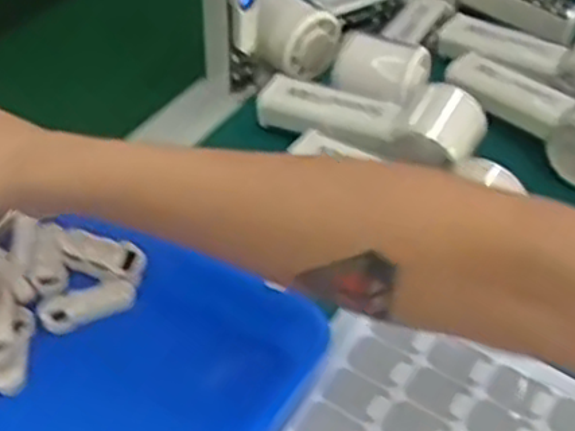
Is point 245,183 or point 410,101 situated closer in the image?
point 245,183

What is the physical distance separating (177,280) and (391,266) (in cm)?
18.6

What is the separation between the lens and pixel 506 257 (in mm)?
343

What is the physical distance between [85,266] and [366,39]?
26.5 cm

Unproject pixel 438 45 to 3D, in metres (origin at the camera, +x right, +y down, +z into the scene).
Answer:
(0.124, -0.140, 0.688)

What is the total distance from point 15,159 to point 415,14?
41.8cm

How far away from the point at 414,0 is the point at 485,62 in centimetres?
10.3

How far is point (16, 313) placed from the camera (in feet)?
1.59

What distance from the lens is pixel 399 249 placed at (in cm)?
35.8

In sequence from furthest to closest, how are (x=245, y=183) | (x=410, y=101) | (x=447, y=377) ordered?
(x=410, y=101) > (x=447, y=377) > (x=245, y=183)

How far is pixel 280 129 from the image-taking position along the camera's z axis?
2.014 ft

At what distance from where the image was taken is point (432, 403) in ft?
1.50

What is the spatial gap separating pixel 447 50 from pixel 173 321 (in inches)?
13.11

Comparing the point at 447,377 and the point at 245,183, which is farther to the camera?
the point at 447,377

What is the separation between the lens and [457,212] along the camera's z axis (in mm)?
351

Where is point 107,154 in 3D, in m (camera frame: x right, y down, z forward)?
(-0.082, -0.028, 0.397)

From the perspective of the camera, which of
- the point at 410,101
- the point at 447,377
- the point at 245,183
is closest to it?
the point at 245,183

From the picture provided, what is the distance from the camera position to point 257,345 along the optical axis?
1.595 feet

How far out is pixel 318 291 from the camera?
389 mm

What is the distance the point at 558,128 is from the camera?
1.906ft

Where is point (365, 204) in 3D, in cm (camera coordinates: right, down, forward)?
(3.3, -0.5, 35.5)

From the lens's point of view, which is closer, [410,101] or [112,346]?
[112,346]

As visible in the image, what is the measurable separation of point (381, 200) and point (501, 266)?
0.06 m
